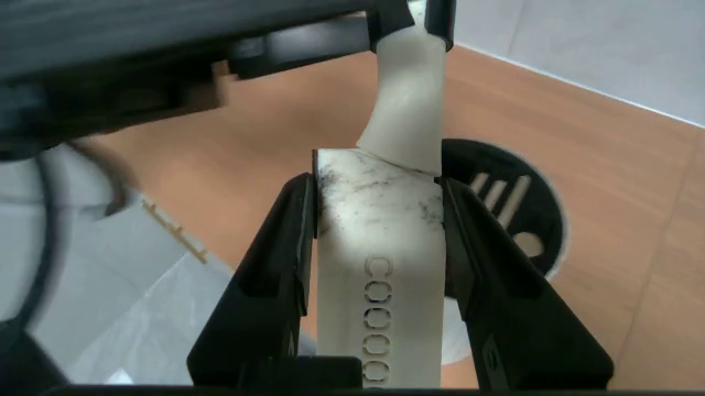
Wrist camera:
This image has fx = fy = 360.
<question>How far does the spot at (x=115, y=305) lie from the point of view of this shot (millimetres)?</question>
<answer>roughly 1176 millimetres</answer>
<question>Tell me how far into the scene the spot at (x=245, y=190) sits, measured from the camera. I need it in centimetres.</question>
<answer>roughly 54.6 centimetres</answer>
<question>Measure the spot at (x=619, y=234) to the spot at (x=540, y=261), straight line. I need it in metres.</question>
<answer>roughly 0.298 metres</answer>
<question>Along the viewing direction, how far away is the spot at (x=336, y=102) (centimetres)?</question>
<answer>roughly 63.7 centimetres</answer>
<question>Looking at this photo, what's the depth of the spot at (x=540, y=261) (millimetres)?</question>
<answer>roughly 234 millimetres</answer>
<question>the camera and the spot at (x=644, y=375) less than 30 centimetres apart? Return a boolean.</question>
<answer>false</answer>
